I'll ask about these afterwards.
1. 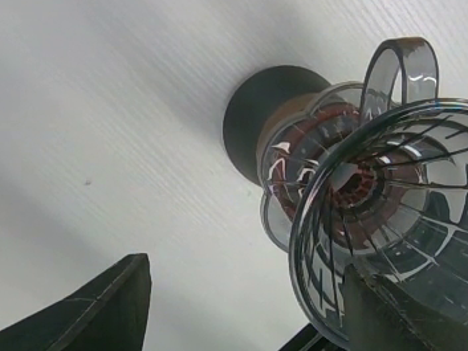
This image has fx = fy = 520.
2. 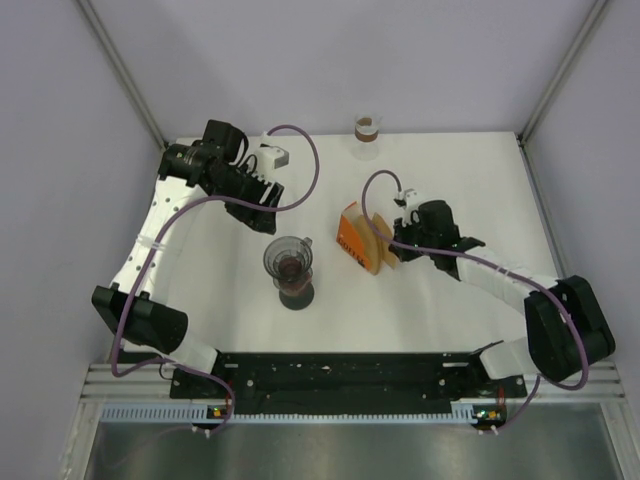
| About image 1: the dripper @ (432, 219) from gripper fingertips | 12.6 centimeters |
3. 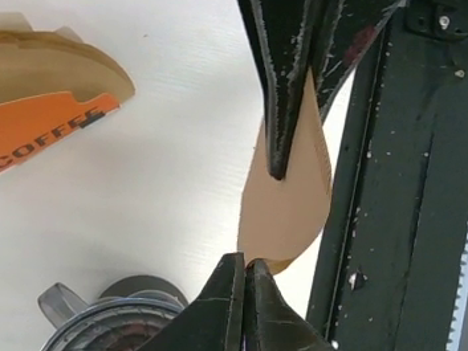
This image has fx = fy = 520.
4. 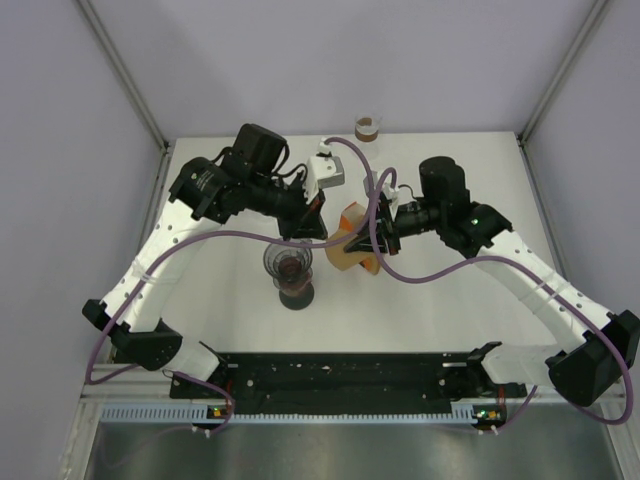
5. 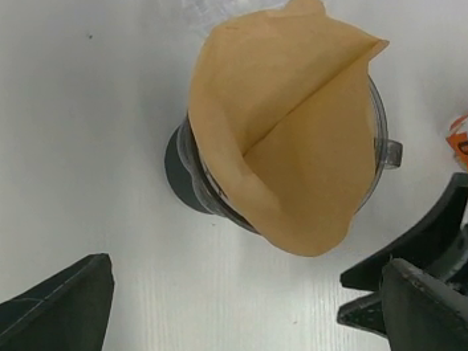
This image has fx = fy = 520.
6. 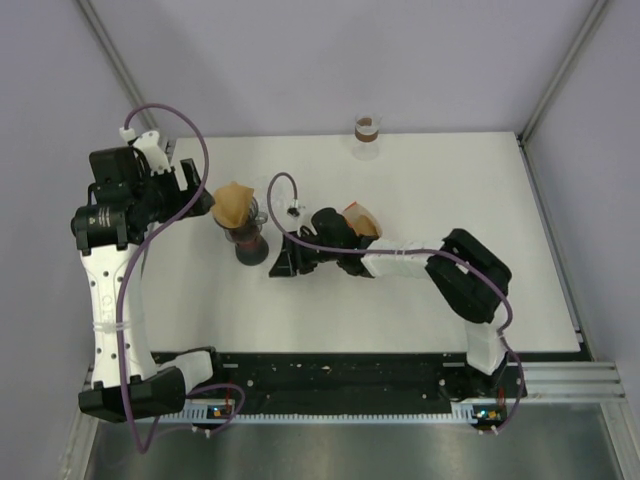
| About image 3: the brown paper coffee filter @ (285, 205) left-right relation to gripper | Right |
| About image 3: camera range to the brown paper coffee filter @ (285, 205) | 17.1 centimeters |
